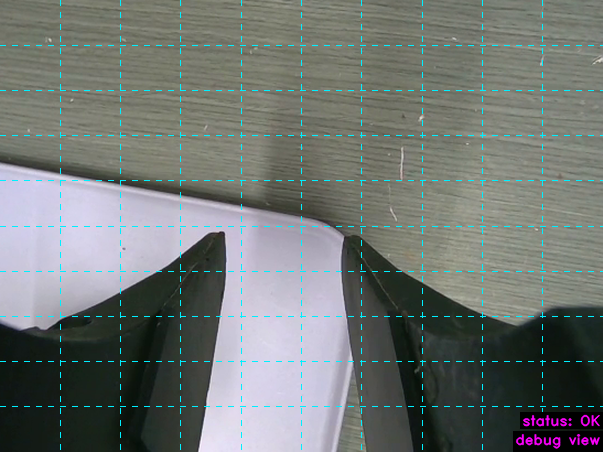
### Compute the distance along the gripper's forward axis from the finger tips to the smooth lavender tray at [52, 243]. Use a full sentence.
The forward offset of the smooth lavender tray at [52, 243] from the gripper's fingertips along the approach axis is 57 mm.

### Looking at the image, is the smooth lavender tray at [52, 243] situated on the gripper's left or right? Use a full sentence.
From the hand's current position, the smooth lavender tray at [52, 243] is to the left.

